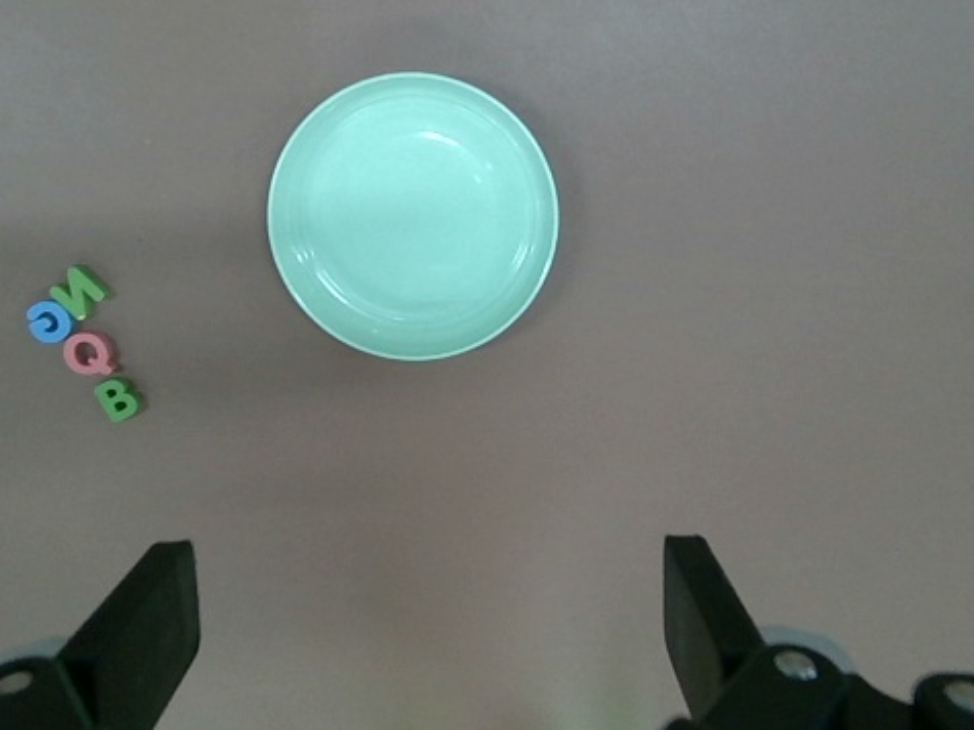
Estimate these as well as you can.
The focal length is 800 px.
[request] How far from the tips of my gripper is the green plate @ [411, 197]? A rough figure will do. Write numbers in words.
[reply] four hundred thirteen millimetres
